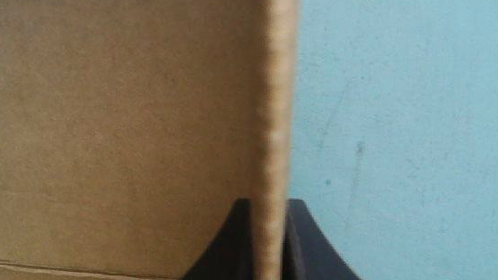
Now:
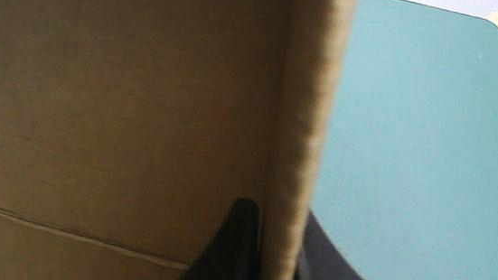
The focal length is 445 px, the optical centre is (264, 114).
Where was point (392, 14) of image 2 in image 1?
out of view
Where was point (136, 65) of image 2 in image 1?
out of view
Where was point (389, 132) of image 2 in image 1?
[478, 11]
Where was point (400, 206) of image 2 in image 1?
[480, 111]
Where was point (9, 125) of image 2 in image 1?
out of view
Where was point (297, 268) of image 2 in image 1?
on the gripper
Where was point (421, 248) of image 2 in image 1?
out of view
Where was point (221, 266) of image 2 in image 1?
on the gripper
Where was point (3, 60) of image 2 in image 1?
out of view
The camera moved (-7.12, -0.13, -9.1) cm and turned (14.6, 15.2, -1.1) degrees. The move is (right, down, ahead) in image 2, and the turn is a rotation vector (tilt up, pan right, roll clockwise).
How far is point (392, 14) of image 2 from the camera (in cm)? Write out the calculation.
Same point in image 1: out of view, so can't triangulate
Estimated depth ≈ 60.9 cm
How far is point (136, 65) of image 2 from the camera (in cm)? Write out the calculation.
Same point in image 1: out of view, so can't triangulate
Estimated depth ≈ 16.7 cm
